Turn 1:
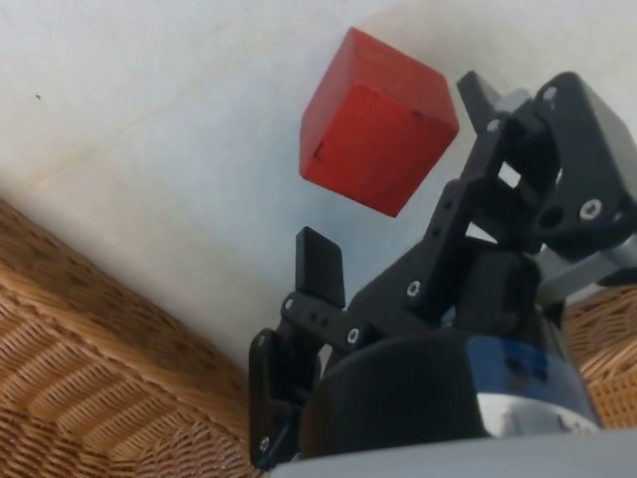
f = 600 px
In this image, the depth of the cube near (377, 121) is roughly 22.6 cm.
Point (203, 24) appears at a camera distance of 26.2 cm.
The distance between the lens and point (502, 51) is 26.7 cm.
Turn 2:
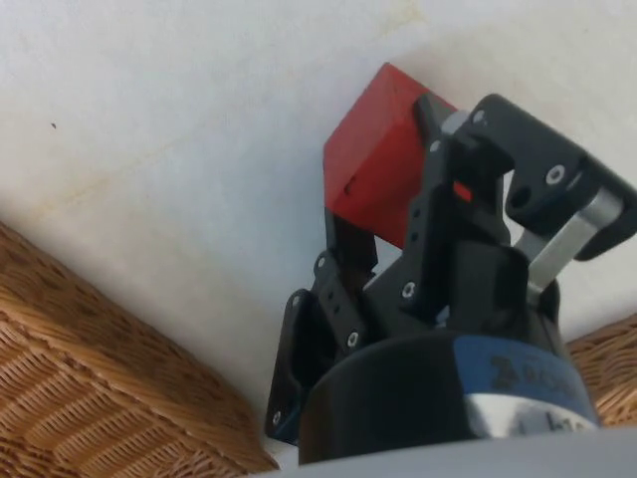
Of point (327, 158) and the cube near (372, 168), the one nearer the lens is the cube near (372, 168).
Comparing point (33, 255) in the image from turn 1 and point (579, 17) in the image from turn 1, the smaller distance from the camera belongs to point (579, 17) in the image from turn 1.
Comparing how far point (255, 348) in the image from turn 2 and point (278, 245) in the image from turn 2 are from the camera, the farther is point (255, 348) in the image from turn 2.
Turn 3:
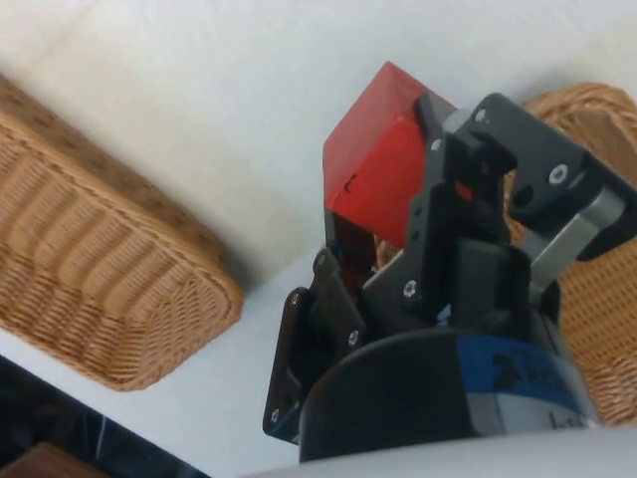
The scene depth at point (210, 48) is 40.9 cm.
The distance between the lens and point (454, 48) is 38.9 cm.
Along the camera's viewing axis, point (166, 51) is 41.3 cm out.
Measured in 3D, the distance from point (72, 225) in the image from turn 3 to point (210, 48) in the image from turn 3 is 20.2 cm.
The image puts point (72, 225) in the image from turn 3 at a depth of 50.8 cm.
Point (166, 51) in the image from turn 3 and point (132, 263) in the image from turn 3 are 19.5 cm apart.
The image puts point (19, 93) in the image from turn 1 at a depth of 28.4 cm.
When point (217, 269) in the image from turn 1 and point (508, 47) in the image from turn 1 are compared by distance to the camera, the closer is point (508, 47) in the image from turn 1.
